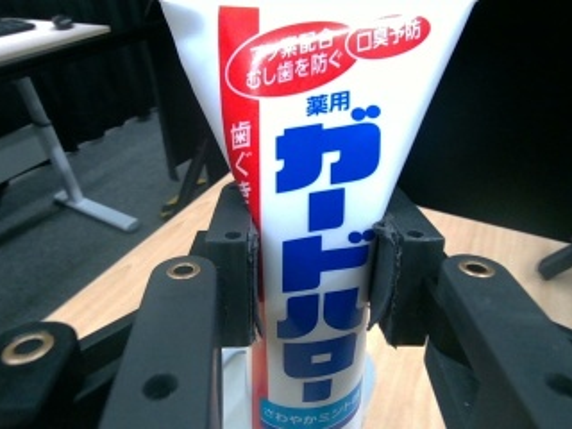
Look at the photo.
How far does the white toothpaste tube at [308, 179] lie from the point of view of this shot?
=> about 8.4cm
